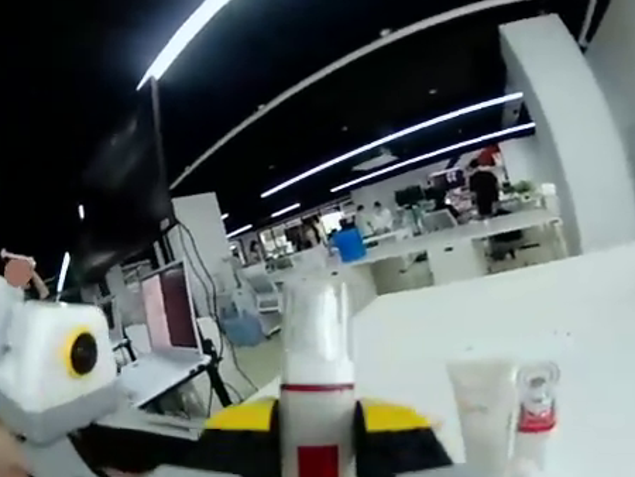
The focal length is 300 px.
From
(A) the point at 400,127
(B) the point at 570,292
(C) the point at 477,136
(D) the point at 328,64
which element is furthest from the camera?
(C) the point at 477,136

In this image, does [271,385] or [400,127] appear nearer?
[271,385]

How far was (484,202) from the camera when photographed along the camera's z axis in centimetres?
354.7

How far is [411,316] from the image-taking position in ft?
2.890

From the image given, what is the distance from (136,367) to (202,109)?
9.372 ft

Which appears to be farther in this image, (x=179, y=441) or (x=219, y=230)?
(x=219, y=230)

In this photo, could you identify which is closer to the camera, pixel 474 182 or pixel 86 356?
pixel 86 356

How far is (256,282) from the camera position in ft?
12.092

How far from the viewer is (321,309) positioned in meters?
0.105

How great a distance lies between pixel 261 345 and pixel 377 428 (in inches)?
144.25

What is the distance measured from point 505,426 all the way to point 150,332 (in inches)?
36.65

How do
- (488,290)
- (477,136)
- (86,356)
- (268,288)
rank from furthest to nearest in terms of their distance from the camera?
(477,136) > (268,288) > (488,290) > (86,356)

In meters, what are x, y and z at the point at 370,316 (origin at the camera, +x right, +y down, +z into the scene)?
(0.191, 0.279, 1.025)

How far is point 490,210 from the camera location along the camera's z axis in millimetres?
3405

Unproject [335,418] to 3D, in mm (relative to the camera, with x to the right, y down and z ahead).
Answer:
(6, 63, 90)

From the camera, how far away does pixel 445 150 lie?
4993 mm

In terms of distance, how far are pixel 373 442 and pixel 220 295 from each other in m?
4.398

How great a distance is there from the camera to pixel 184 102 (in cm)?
256.2

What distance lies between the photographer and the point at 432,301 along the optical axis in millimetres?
952

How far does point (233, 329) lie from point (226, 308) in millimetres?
542

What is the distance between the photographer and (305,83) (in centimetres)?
275.9

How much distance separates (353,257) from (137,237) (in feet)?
8.699

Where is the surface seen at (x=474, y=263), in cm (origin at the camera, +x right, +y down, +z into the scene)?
(125.8, 17.3, 212.8)
